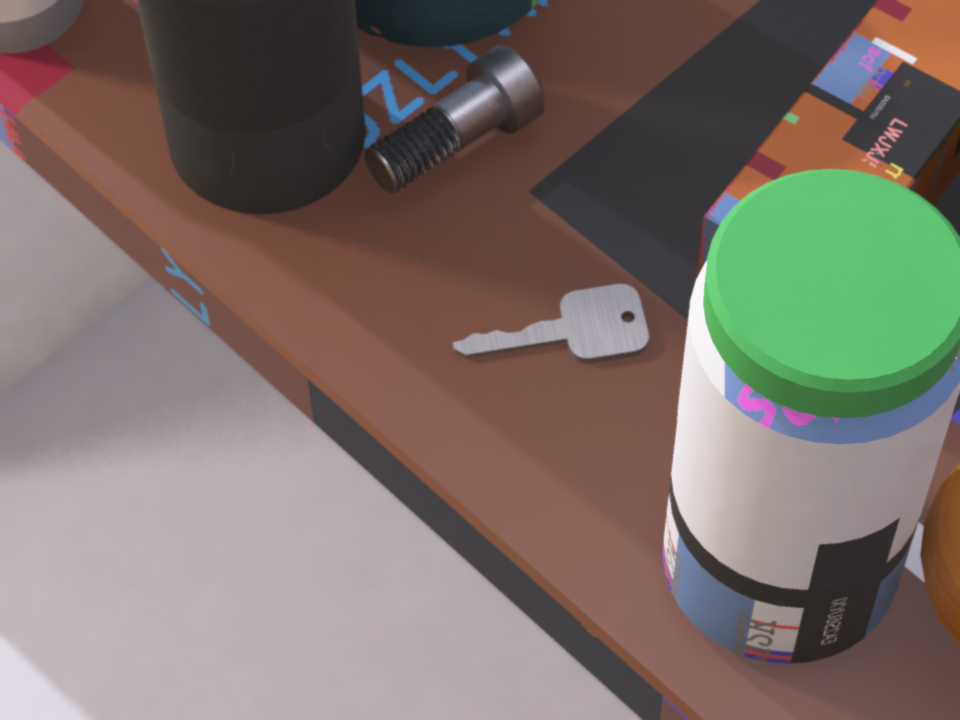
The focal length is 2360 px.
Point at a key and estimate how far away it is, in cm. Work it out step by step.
Position in the image: (577, 327)
Edge pixels: (454, 347), (644, 317)
Span in the image = √((644 - 454)² + (347 - 317)²) = 192 px
Physical span ≈ 5.5 cm
Depth = focal length × physical span / span in the image = 2360 × 5.5 / 192 = 67.6 cm
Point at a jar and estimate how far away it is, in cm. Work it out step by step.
Position in the image: (811, 412)
Edge pixels: (679, 401), (945, 432)
Span in the image = √((945 - 679)² + (432 - 401)²) = 268 px
Physical span ≈ 6.2 cm
Depth = focal length × physical span / span in the image = 2360 × 6.2 / 268 = 54.6 cm
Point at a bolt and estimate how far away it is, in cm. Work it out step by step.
Position in the image: (460, 118)
Edge pixels: (372, 175), (533, 71)
Span in the image = √((533 - 372)² + (175 - 71)²) = 192 px
Physical span ≈ 5.7 cm
Depth = focal length × physical span / span in the image = 2360 × 5.7 / 192 = 70.1 cm
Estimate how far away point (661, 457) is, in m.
0.655
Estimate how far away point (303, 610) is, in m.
1.387
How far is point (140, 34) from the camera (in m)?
0.736
